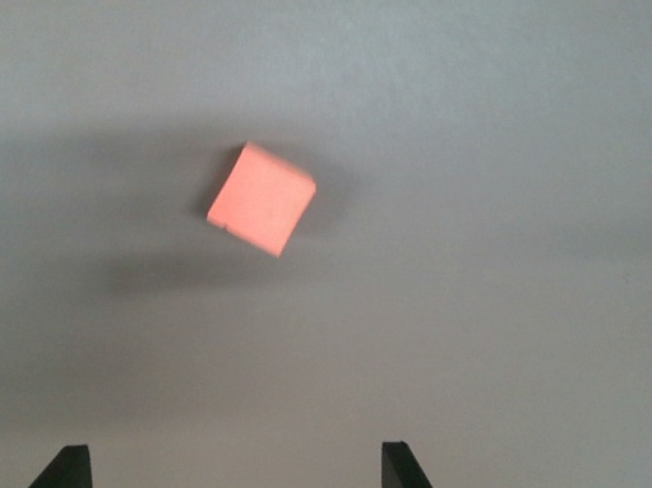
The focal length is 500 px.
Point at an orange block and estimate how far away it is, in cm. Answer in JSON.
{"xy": [264, 196], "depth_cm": 36.8}
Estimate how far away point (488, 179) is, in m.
0.420
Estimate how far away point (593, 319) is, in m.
0.460
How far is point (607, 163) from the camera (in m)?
0.416
